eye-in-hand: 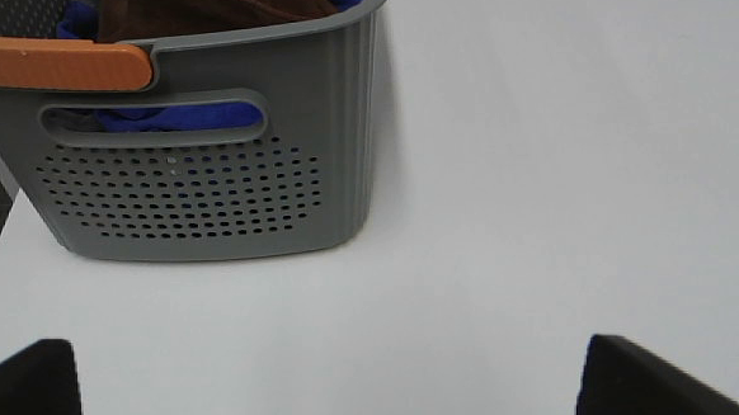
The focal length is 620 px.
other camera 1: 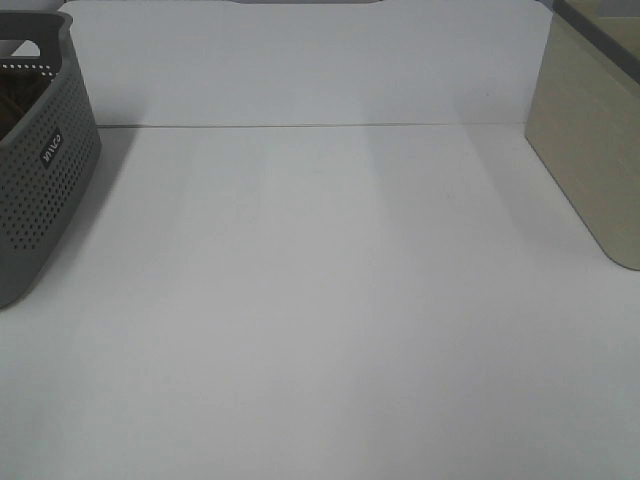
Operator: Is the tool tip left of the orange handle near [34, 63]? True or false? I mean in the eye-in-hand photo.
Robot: false
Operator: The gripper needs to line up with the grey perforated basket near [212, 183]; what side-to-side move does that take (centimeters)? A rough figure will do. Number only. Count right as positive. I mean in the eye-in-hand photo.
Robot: -7
